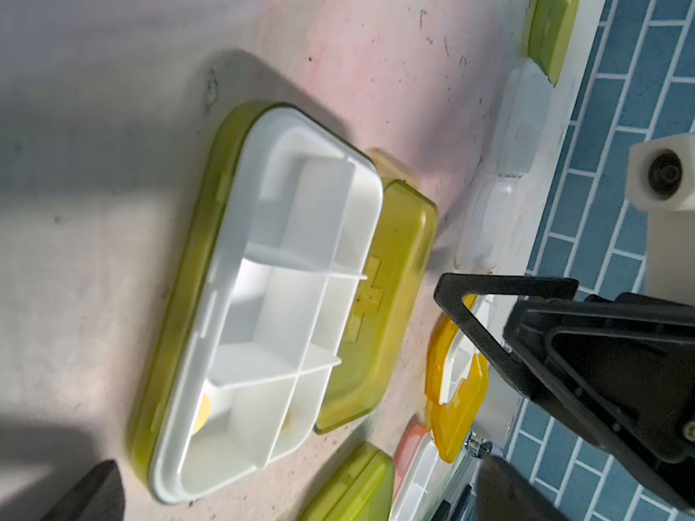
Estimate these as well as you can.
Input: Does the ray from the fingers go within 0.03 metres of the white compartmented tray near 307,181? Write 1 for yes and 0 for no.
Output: 0
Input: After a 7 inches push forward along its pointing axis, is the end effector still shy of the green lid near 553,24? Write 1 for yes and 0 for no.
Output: 1
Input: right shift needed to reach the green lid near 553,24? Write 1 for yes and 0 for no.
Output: 1
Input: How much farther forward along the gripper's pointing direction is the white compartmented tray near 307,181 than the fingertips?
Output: About 0.043 metres.
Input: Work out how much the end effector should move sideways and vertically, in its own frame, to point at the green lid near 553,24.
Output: 0.183 metres to the right, 0.077 metres up.
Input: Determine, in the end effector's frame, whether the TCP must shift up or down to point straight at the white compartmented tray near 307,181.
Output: Up.
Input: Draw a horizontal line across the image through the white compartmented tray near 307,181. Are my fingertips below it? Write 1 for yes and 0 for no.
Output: 1.
